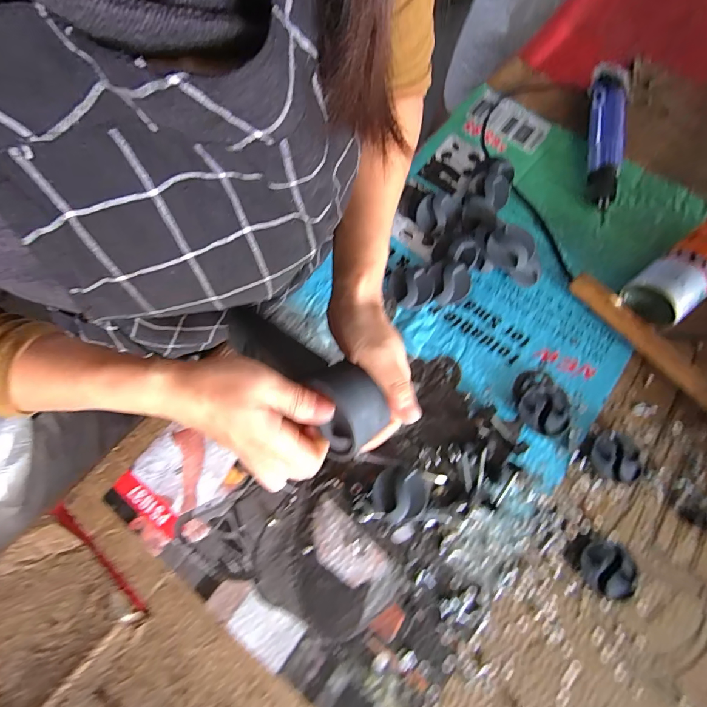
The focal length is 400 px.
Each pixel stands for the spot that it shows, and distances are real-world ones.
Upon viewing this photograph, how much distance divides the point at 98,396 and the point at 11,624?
32.2cm

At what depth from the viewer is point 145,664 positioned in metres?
0.377

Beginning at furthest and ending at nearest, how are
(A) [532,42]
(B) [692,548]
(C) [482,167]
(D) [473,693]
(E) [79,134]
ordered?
(A) [532,42]
(C) [482,167]
(B) [692,548]
(D) [473,693]
(E) [79,134]

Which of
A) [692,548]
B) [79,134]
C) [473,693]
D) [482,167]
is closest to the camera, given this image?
[79,134]

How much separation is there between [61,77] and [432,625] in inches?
19.31

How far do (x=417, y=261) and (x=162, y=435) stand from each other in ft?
1.279

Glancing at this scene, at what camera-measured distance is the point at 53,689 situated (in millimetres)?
365

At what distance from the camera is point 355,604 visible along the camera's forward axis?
406 mm

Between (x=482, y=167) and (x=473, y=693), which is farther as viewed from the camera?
(x=482, y=167)

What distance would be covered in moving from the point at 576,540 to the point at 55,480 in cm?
63.7

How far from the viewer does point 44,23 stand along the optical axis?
0.399ft

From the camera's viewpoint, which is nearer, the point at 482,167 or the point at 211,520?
the point at 211,520

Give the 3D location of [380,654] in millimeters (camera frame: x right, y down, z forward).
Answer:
(24, 292, 395)

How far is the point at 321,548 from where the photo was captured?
42.1 cm

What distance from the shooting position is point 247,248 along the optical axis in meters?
0.235

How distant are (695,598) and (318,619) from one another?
0.384m

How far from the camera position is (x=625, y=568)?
1.391ft

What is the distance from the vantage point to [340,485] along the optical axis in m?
0.439

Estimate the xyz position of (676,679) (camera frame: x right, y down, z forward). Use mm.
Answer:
(310, 314, 408)

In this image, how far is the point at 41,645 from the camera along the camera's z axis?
37.7cm

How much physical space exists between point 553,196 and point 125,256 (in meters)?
0.590

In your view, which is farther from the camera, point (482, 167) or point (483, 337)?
point (482, 167)

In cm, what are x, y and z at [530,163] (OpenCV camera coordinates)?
(26.1, -28.4, 60.6)
